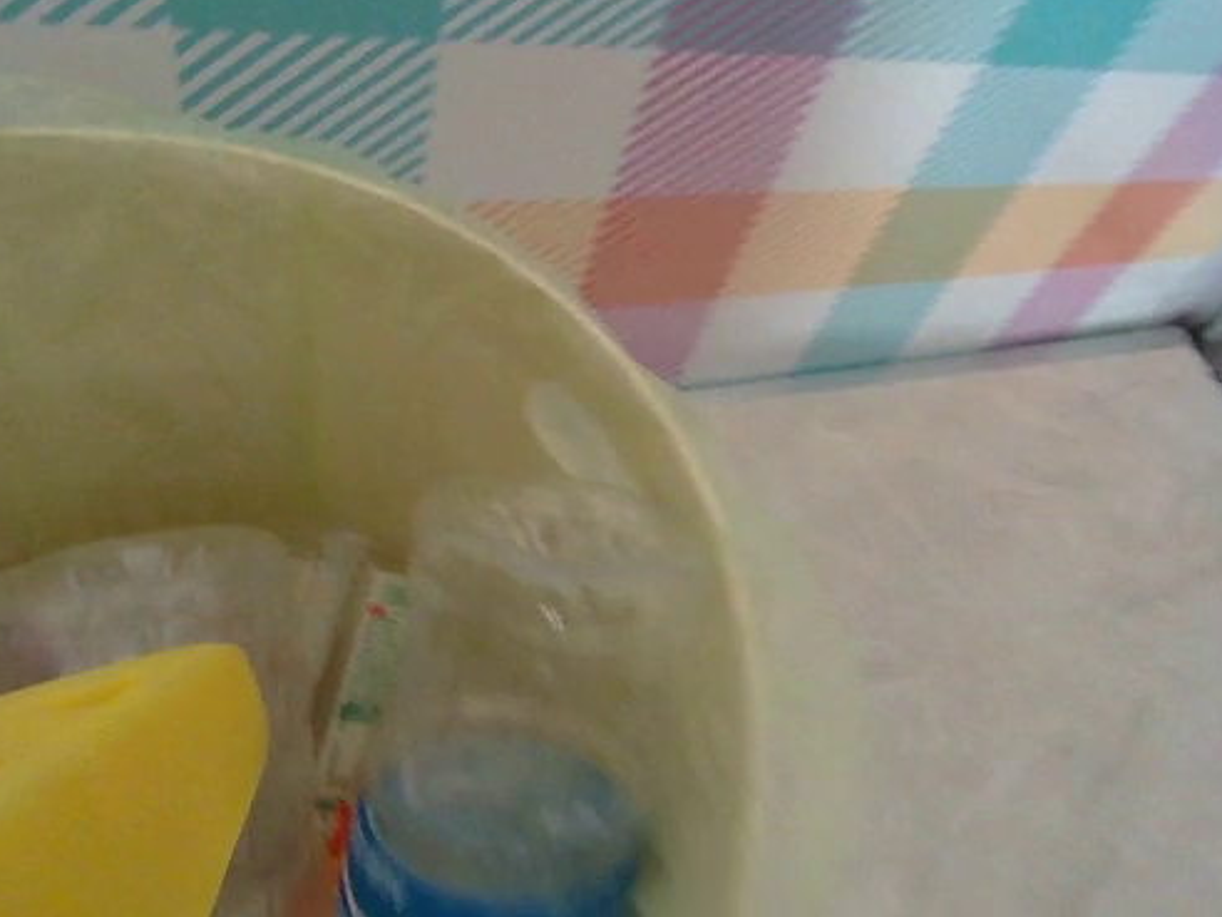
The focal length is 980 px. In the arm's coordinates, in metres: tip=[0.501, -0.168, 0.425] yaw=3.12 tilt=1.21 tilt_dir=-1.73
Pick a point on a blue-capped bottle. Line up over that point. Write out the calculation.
Blue-capped bottle: at (495, 841)
Where the gripper would land: below the picture
Offset right in the picture ≈ -0.005 m
Offset up in the picture ≈ 0.020 m
Picture right, in the arm's axes = (cos(yaw), sin(yaw)) = (cos(3.12), sin(3.12)) = (-1.000, 0.022)
Picture up, in the arm's axes = (-sin(yaw), cos(yaw)) = (-0.022, -1.000)
Move = offset right × picture right + offset up × picture up = -0.005 × (-1.000, 0.022) + 0.020 × (-0.022, -1.000) = (0.005, -0.020) m
Target = tip + move = (0.501, -0.168) + (0.005, -0.020) = (0.506, -0.188) m
Length of the move = √(0.005² + (-0.020)²) = 0.021 m
Lined up before moving (within 0.02 m)? 0.021 ≥ 0.02, so no
